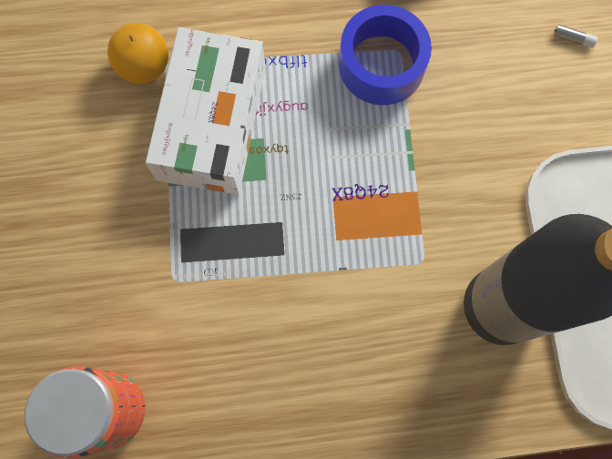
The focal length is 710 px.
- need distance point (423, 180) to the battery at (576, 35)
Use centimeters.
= 26
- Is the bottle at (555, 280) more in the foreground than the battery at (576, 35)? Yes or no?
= yes
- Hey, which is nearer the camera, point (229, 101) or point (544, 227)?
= point (544, 227)
